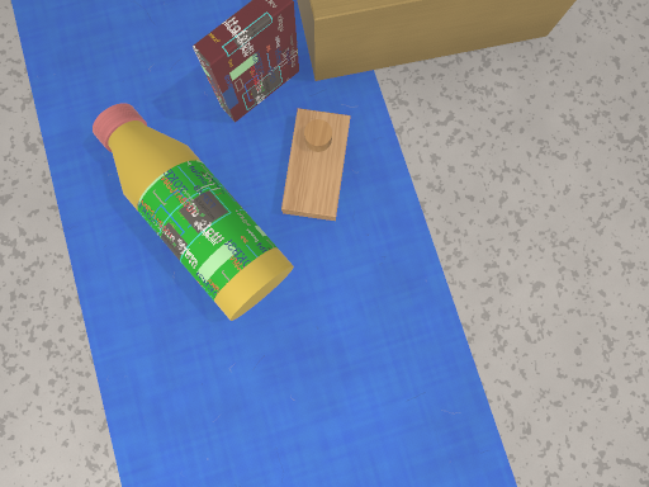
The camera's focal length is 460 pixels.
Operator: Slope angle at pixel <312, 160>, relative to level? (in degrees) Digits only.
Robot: 0
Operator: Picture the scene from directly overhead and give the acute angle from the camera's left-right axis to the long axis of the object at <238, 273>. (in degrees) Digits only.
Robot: 48
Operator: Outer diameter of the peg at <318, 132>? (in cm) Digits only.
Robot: 1.8
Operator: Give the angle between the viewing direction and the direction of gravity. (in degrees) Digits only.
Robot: 9
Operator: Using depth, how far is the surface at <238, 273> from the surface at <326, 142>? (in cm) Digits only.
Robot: 10.2
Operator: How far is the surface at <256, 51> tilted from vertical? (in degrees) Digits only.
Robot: 0
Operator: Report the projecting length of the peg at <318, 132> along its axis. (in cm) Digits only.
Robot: 1.1
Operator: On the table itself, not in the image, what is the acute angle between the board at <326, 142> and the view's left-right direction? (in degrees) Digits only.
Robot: 82
